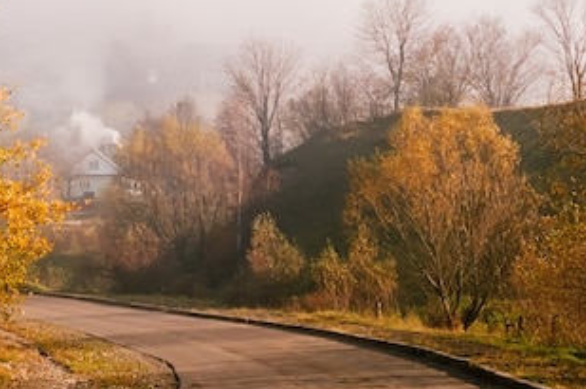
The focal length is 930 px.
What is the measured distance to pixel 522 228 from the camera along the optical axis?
3521 centimetres

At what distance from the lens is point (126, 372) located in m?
23.0

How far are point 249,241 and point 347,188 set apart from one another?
13.3 metres

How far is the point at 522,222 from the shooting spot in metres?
35.2

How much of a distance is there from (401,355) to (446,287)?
43.9ft

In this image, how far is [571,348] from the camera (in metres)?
23.8

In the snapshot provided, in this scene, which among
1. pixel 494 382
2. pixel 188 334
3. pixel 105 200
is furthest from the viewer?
pixel 105 200

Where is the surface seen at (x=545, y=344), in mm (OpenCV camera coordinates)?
(6475, 3846, 25392)

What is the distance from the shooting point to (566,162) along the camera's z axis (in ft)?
66.5

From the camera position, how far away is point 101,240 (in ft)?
225

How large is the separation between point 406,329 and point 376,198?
28.6ft

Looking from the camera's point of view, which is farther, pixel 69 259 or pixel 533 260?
pixel 69 259

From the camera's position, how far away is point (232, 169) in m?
76.8

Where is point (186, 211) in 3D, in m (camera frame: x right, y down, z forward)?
(-8.06, 1.30, 70.68)

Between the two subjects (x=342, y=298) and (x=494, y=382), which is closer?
(x=494, y=382)

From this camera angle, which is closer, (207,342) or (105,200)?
(207,342)

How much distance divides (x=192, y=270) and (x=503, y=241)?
3393 cm

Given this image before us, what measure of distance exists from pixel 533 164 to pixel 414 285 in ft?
79.0

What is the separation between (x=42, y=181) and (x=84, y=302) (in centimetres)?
3386

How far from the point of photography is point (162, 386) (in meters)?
20.2

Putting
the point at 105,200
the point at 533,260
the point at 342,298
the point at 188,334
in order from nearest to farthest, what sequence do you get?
the point at 533,260, the point at 188,334, the point at 342,298, the point at 105,200

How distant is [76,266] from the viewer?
69025 millimetres

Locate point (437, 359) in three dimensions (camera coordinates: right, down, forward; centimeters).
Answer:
(325, 375, 2217)
